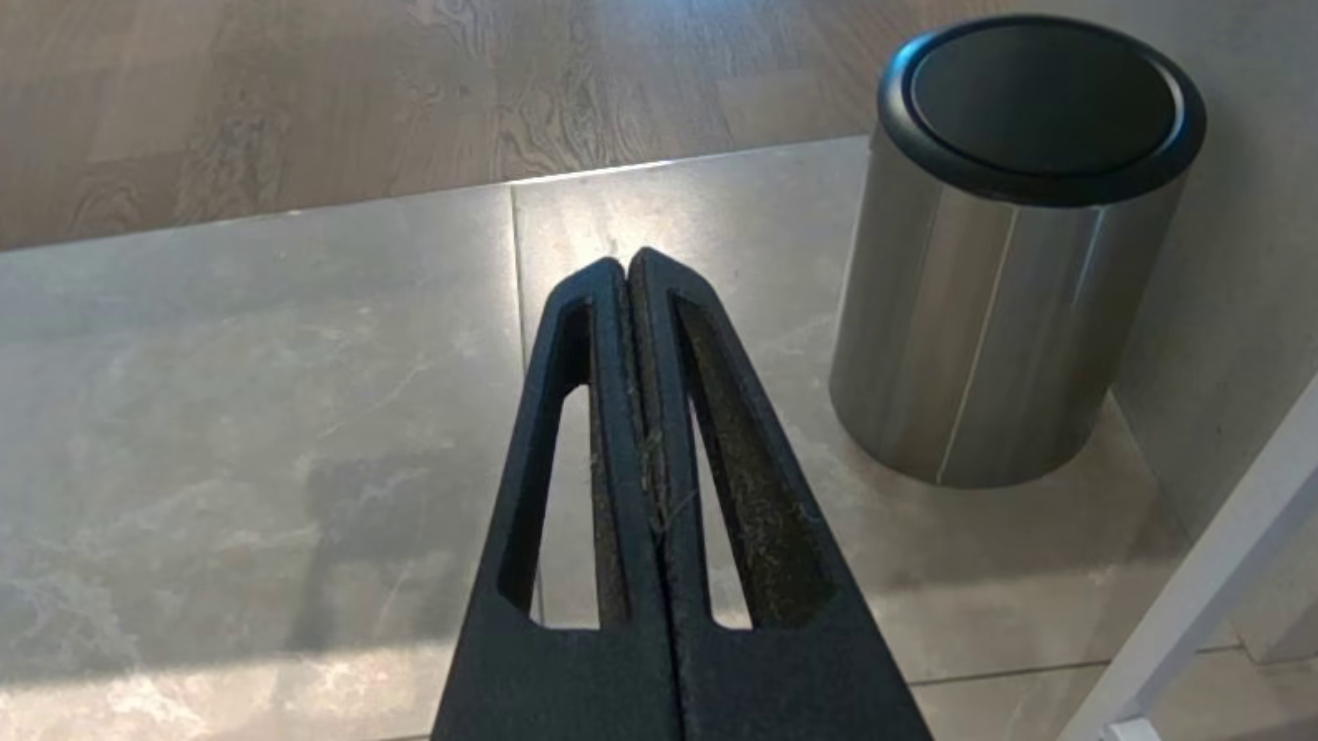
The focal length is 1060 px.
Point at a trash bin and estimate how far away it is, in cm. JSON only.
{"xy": [1036, 141], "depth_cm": 66.5}
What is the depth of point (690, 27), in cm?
129.8
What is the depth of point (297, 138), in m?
1.240
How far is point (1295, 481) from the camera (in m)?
0.392
